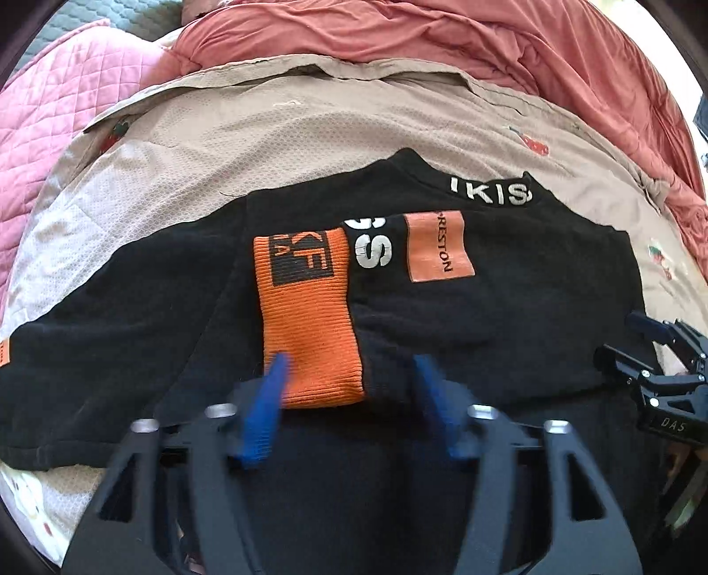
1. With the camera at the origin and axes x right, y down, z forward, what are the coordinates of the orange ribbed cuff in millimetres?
[-21, 13, 123]
